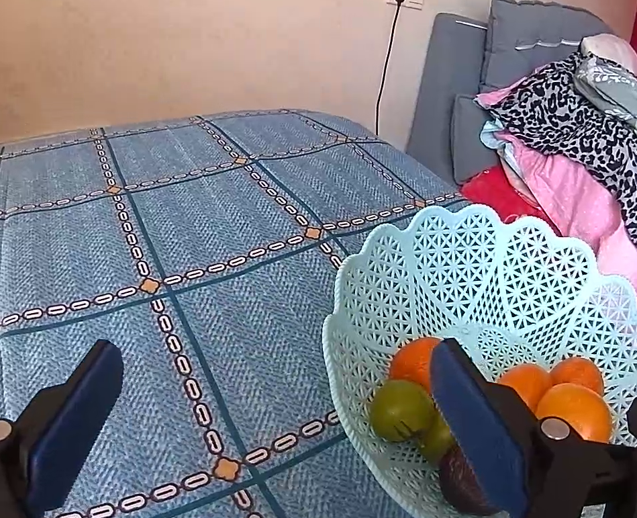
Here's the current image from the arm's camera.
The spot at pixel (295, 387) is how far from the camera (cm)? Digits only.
21.5
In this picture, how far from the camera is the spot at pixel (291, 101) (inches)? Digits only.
48.8
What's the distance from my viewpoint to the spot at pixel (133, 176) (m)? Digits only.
0.350
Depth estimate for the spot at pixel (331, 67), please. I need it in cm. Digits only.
123.5
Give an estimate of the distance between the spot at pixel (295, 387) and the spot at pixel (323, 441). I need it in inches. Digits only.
1.4
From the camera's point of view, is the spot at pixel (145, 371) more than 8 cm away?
yes
